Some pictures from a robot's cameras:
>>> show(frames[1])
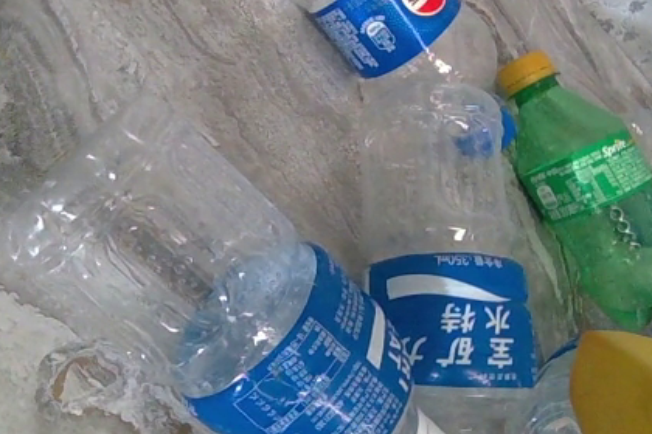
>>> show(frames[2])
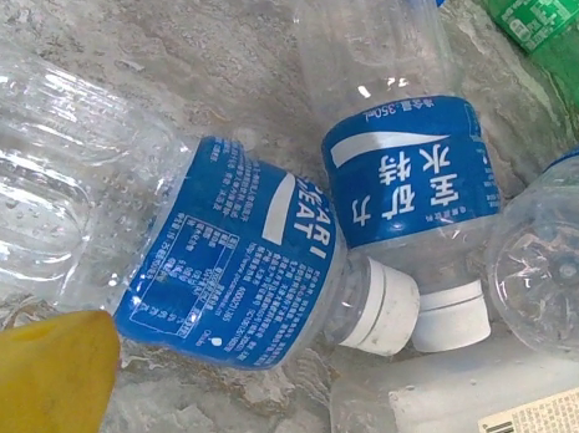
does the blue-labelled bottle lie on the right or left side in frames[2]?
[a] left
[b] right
b
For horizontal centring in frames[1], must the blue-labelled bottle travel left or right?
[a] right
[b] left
a
